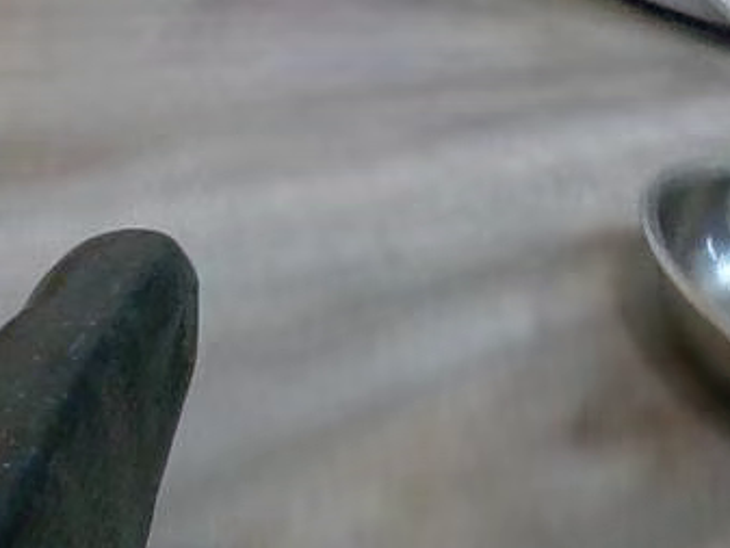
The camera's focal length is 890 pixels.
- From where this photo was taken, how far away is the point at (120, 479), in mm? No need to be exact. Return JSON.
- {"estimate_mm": 79}
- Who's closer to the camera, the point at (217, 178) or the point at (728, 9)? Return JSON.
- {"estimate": "point at (217, 178)"}
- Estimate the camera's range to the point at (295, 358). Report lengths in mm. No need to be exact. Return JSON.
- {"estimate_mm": 218}
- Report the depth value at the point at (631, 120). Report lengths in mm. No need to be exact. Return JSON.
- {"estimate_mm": 421}
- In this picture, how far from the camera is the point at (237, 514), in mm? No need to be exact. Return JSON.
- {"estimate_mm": 175}
